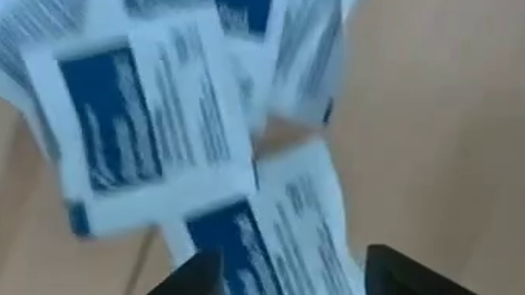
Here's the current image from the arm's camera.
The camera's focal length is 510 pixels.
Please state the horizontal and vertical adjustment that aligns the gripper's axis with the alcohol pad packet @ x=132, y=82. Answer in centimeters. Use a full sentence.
The sideways and vertical offset from the gripper's axis to the alcohol pad packet @ x=132, y=82 is 4.2cm left and 3.6cm up.
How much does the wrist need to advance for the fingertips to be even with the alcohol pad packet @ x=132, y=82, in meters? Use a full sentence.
In the gripper's forward direction, the gap from the tips to the alcohol pad packet @ x=132, y=82 measures 0.035m.
